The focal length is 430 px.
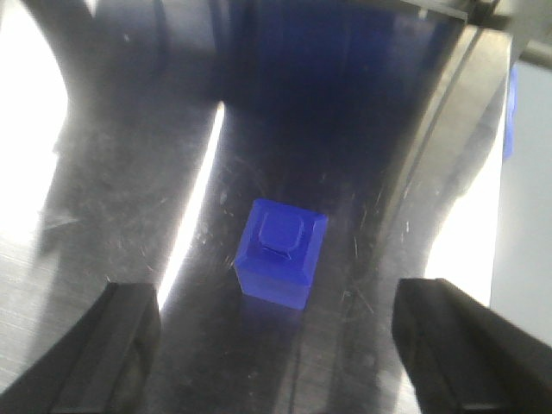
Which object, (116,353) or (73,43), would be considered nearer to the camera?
(116,353)

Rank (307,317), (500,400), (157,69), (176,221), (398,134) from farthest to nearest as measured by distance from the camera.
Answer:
(157,69)
(398,134)
(176,221)
(307,317)
(500,400)

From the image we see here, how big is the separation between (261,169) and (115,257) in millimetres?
128

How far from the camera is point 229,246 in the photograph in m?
0.316

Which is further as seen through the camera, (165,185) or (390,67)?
(390,67)

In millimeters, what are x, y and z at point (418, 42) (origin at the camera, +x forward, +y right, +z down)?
(417, 136, -145)

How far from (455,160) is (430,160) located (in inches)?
0.79

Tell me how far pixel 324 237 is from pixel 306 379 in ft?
0.321

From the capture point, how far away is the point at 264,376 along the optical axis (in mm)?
277

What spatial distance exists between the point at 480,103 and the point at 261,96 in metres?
0.191

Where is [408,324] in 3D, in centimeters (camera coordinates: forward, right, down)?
(9.9, 3.0, 3.0)

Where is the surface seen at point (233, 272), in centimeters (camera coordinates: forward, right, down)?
(30.7, -3.1, 5.7)

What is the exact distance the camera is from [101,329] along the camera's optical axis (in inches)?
3.48

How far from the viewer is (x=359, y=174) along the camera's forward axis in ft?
1.134

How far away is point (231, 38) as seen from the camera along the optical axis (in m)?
0.415

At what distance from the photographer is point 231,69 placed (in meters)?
0.396

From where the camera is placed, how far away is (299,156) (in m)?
0.353

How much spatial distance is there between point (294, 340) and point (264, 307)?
2.9 cm

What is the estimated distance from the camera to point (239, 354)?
283 mm

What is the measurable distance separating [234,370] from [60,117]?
0.253 meters

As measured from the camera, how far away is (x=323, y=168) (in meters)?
0.348

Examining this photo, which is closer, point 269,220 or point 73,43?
point 269,220

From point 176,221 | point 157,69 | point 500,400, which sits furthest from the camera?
point 157,69
